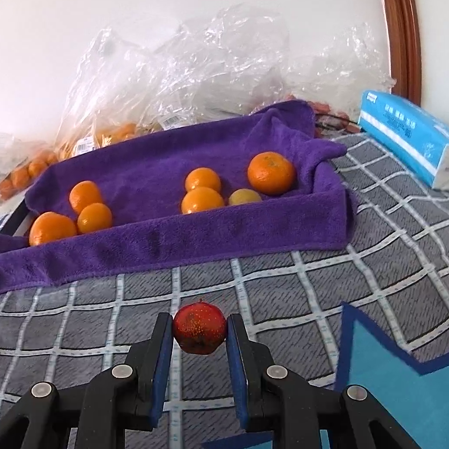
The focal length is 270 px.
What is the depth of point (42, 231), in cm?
19.4
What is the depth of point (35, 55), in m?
0.34
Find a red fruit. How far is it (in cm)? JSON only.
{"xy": [199, 333], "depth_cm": 10.6}
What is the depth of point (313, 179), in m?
0.20
